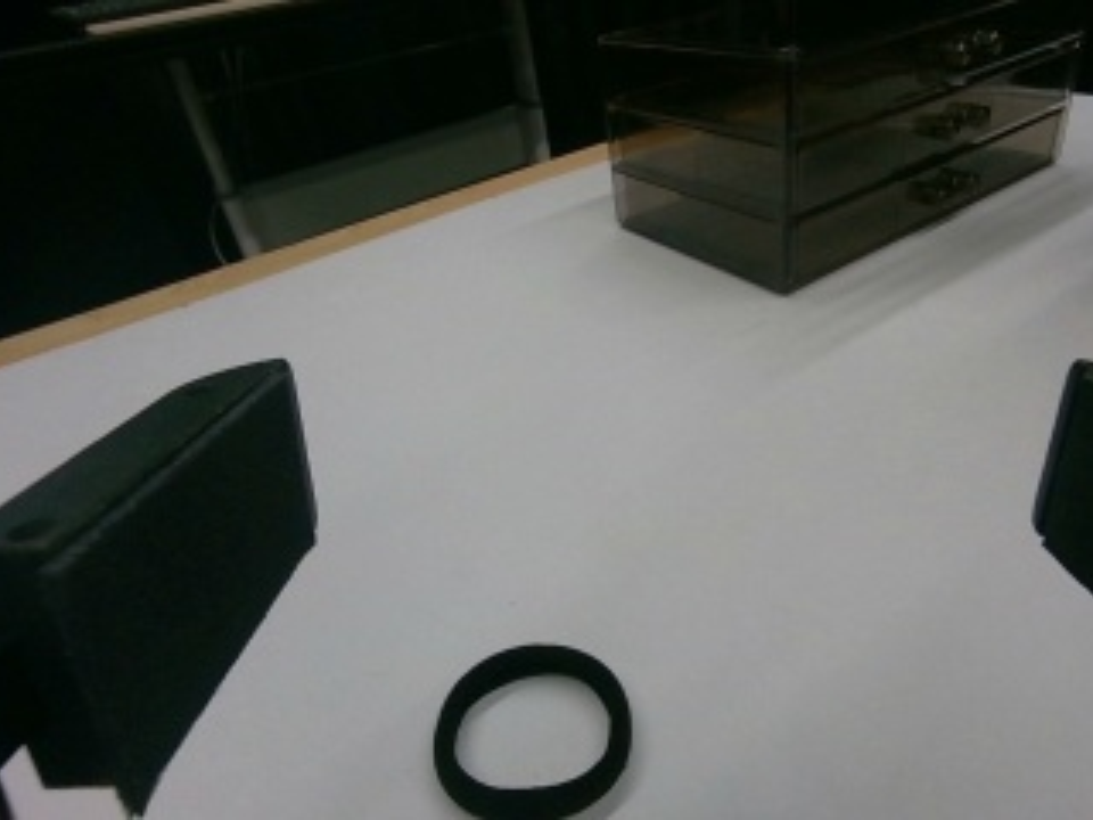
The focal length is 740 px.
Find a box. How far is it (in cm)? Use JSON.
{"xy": [811, 131], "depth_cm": 31.1}
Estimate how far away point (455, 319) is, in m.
0.36
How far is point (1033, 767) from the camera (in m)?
0.16
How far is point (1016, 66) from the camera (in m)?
0.38
